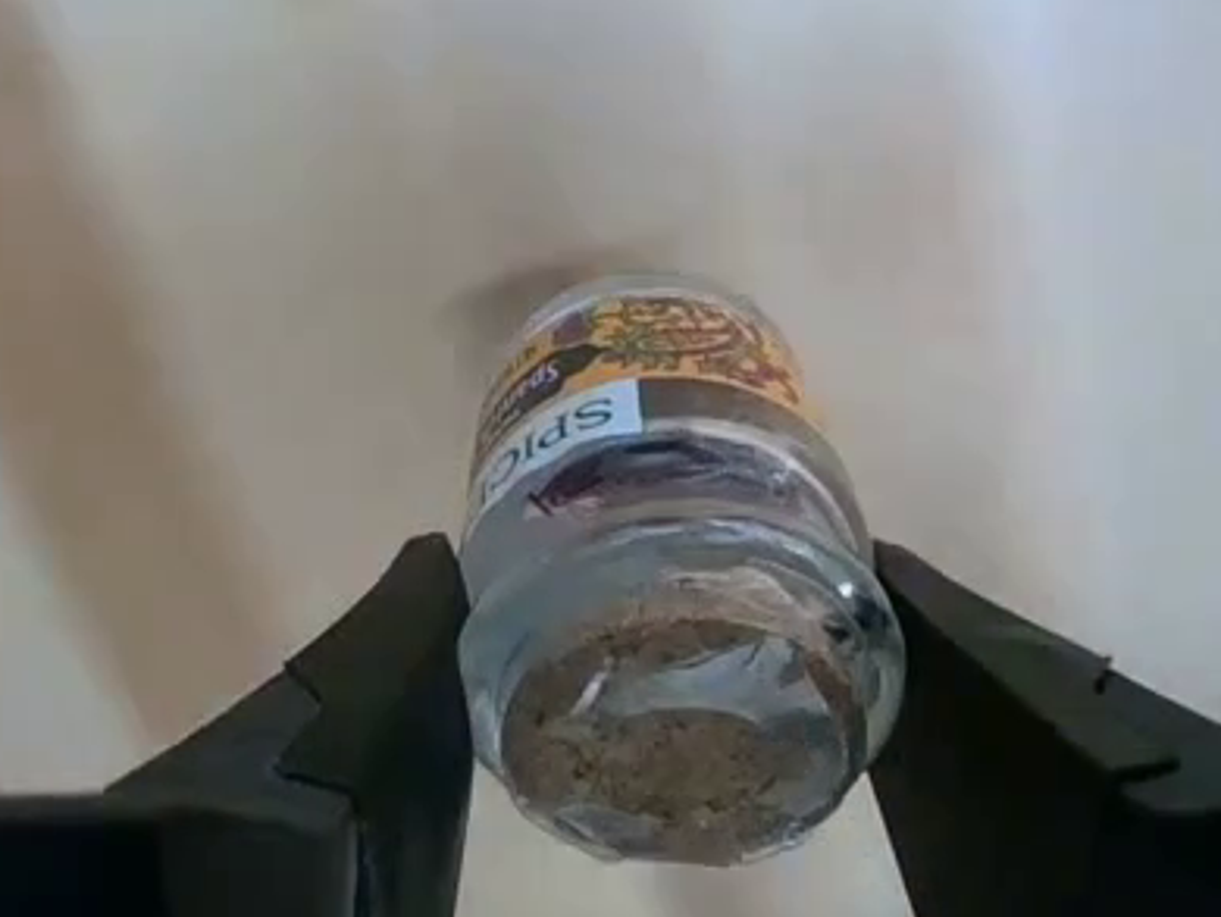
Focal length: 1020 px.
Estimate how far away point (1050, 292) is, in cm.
15.9
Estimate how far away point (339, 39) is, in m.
0.148
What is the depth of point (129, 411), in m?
0.170
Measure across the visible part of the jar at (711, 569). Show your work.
Actual size ≈ 3.3 cm
Opposite edges: (464, 569), (871, 569)
Size in the image = 871 − 464 = 407 px
